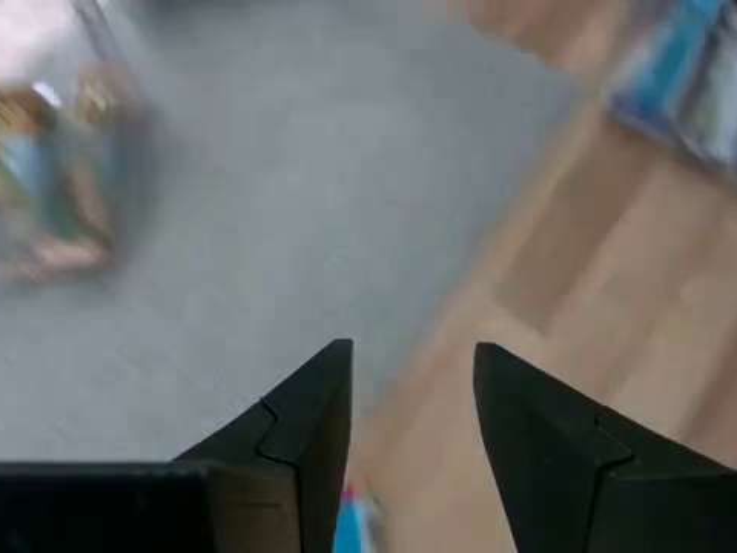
depth from camera for the spot at pixel <241, 364>
Measure in inches.
Answer: 12.7 inches
Looking at this photo, what's the depth of the spot at pixel <117, 65> in inches?
Answer: 15.2 inches
Can you tell if the spot at pixel <389, 92> is more than 7 inches away from the camera? Answer yes or no.
Answer: Yes
What's the depth of the spot at pixel <375, 108> in this frame in inches?
Answer: 14.1 inches
Tell me: the spot at pixel <138, 228> or the spot at pixel <614, 404>, which is nearer the camera?
Answer: The spot at pixel <614, 404>
How far away from the viewer does the spot at pixel <702, 172> sit in inches?
Answer: 13.2 inches
